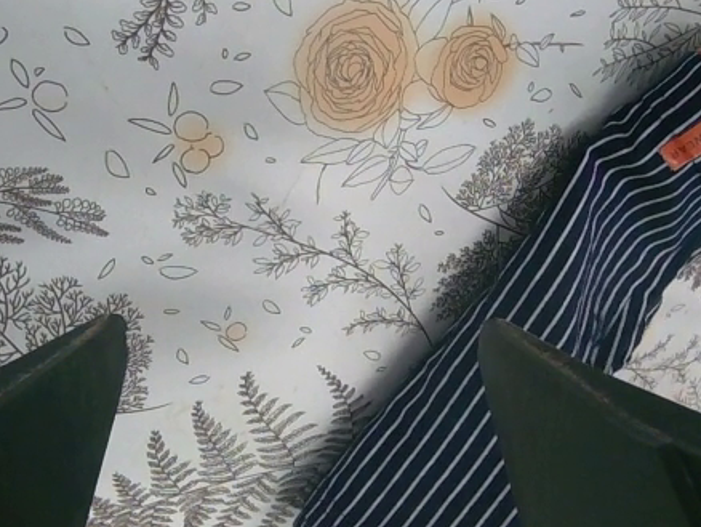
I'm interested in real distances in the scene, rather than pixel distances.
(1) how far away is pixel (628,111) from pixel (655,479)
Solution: distance from pixel (655,479) to pixel (628,111) is roughly 18.6 centimetres
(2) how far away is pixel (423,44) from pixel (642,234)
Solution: distance from pixel (642,234) to pixel (423,44) is roughly 11.4 centimetres
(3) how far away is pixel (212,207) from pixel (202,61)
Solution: distance from pixel (202,61) to pixel (212,207) is roughly 4.2 centimetres
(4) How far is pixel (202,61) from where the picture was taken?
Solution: The z-distance from the camera to pixel (202,61) is 16.3 centimetres.
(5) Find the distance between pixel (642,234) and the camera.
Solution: Pixel (642,234) is at a depth of 24.0 centimetres.
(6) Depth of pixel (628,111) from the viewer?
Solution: In camera coordinates, pixel (628,111) has a depth of 23.2 centimetres.
